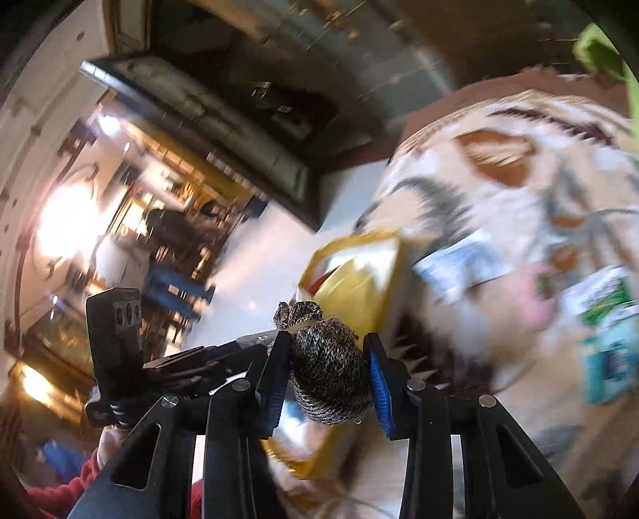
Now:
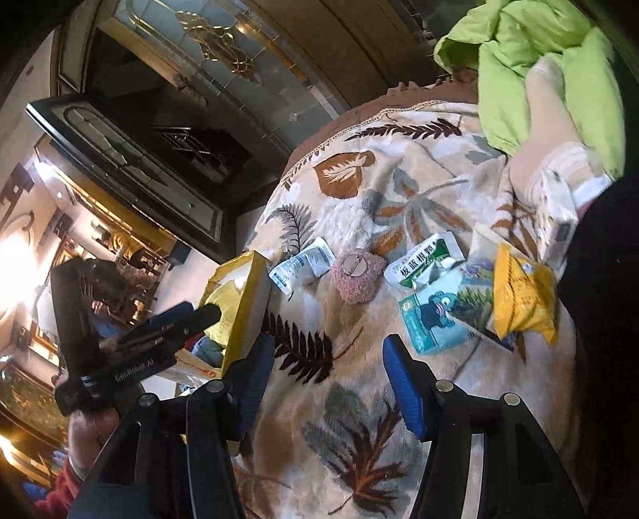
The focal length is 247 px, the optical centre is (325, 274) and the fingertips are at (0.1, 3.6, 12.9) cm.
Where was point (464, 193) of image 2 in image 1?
[636, 226]
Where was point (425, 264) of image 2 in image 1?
[607, 303]
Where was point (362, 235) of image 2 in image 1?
[540, 242]
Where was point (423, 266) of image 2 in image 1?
[606, 305]
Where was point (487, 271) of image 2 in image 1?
out of view
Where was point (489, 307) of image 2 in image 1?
out of view
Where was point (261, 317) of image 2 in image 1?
[399, 316]
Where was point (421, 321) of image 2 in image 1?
[598, 371]
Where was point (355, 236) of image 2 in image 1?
[534, 240]
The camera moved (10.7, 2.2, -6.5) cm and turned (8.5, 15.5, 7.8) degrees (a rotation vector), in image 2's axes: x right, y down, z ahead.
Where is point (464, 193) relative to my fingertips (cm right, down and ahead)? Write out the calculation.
In image 1: (636, 226)
Lens distortion: too large to triangulate
Depth by eye ≈ 23.2 cm
Right of the camera ≈ 15.3 cm
Down from the camera ≈ -8.9 cm
From the fingertips = (right, down, depth) - fingertips = (15.3, -8.9, 23.2) - (0.1, 3.6, 12.9) = (15.2, -12.5, 10.3) cm
Between the fingers? no
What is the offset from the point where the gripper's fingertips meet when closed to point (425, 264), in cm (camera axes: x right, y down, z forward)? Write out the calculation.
In image 1: (607, 303)
Lens distortion: too large to triangulate
Depth by eye ≈ 21.3 cm
Right of the camera ≈ 9.1 cm
Down from the camera ≈ -0.9 cm
From the fingertips = (right, down, depth) - fingertips = (9.1, -0.9, 21.3) - (0.1, 3.6, 12.9) = (9.0, -4.5, 8.4) cm
Between the fingers? no
